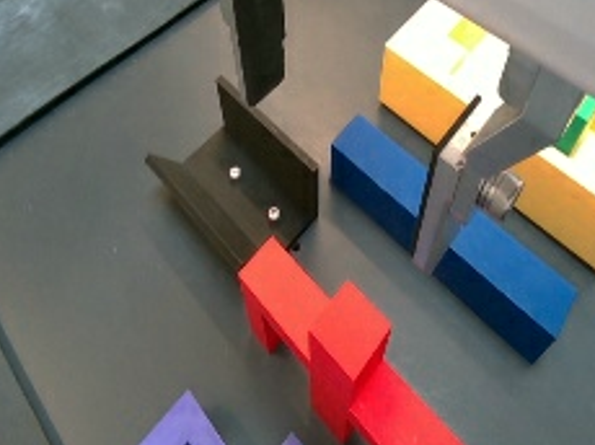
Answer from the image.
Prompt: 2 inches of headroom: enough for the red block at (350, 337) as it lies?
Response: No.

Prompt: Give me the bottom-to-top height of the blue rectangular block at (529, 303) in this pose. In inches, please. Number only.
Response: 1.4

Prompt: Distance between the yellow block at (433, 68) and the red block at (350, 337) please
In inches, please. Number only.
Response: 9.1

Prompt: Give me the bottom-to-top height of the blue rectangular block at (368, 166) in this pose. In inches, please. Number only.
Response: 1.5

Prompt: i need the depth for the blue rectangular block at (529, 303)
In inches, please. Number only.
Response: 10.9

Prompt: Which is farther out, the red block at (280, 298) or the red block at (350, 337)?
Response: red block at (280, 298)

